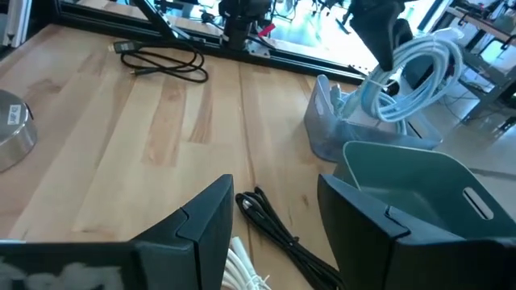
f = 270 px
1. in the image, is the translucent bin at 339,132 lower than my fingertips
No.
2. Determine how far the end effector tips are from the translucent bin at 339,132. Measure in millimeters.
That's about 312 mm.
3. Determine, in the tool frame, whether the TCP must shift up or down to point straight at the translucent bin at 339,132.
You'd move down.
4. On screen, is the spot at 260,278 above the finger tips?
No.
